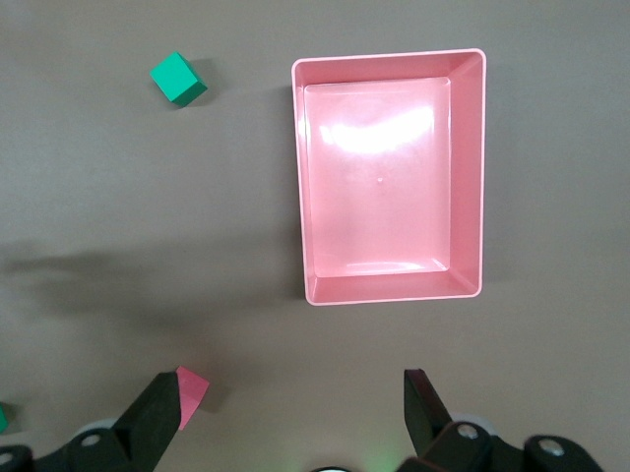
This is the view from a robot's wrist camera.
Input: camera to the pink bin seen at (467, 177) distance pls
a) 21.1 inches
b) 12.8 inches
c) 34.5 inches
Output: a
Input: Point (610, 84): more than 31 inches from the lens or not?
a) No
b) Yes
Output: a
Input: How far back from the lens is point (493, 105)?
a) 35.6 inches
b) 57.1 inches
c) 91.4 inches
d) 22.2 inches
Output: d
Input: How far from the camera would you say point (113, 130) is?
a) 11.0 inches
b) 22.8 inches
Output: b
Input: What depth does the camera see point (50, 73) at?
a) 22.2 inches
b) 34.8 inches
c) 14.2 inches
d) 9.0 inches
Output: a
